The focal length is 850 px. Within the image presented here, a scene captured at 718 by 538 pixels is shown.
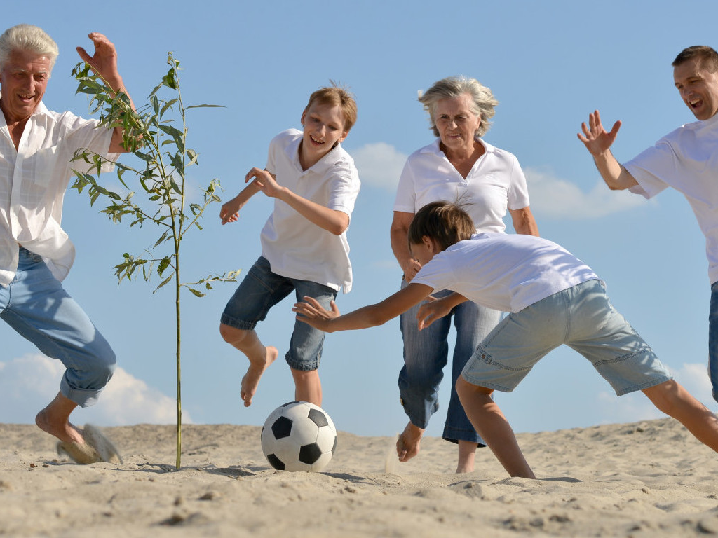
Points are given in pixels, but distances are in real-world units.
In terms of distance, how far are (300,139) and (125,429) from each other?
830 cm

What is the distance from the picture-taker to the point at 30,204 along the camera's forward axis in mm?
5445

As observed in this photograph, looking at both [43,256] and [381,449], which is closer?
[43,256]

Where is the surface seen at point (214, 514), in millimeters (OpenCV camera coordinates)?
(-504, 860, 3009)

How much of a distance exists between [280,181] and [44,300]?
1.75 m

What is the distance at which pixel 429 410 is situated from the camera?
5754 mm

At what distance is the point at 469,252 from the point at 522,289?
338 mm

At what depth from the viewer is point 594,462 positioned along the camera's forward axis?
31.2 feet

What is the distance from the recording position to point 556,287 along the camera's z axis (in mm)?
4246

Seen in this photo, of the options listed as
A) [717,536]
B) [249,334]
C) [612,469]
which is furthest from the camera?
[612,469]

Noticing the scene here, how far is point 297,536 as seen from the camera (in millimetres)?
2723

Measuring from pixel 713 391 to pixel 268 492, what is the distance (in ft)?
9.80

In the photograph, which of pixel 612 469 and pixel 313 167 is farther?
pixel 612 469

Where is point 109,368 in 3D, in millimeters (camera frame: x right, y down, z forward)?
(-1593, 641, 5572)

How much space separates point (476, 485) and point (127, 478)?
1.56 meters

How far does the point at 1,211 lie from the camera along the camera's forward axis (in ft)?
17.5

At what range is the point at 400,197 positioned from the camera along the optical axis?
18.9 feet

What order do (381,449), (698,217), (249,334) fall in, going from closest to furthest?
1. (698,217)
2. (249,334)
3. (381,449)

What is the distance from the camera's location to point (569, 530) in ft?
9.72

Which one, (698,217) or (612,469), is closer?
(698,217)

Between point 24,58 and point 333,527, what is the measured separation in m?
3.72

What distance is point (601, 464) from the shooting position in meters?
9.36

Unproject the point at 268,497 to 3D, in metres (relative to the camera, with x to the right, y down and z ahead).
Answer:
(-0.35, 0.89, 3.33)
